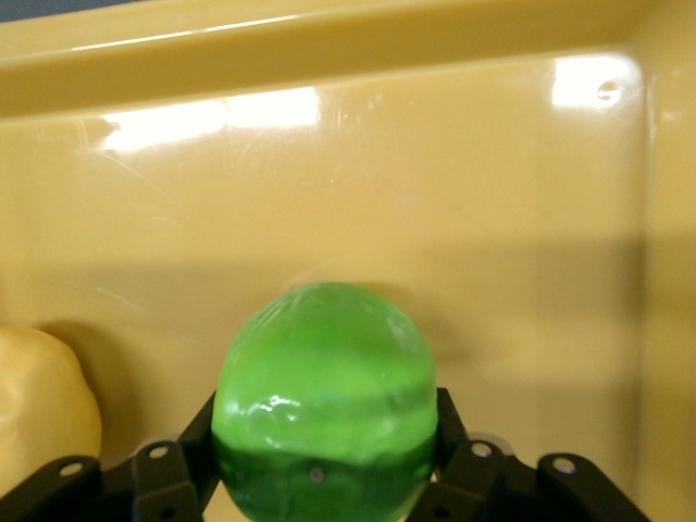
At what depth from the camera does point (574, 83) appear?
14.8 cm

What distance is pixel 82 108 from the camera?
0.574 ft

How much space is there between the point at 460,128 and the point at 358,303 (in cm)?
8.1

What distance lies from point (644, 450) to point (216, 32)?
0.223m

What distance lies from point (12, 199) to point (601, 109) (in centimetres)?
24.5

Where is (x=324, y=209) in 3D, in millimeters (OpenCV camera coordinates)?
(-10, -21, 168)

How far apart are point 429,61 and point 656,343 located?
5.28 inches

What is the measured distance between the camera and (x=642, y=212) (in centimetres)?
15.2

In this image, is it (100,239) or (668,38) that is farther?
(100,239)

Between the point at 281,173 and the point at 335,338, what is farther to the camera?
the point at 281,173

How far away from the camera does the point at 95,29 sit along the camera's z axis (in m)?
0.144

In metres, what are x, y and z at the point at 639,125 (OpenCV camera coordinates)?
(0.102, -0.049, 0.148)

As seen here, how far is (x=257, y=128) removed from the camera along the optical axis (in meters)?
0.167

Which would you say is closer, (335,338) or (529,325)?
(335,338)

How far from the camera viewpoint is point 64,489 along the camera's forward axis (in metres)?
0.095

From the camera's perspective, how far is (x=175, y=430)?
7.70 inches

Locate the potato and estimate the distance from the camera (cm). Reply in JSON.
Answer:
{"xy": [38, 408], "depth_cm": 16.0}

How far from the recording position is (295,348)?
108 millimetres

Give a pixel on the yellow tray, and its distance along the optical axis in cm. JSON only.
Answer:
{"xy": [435, 196], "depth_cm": 16.1}
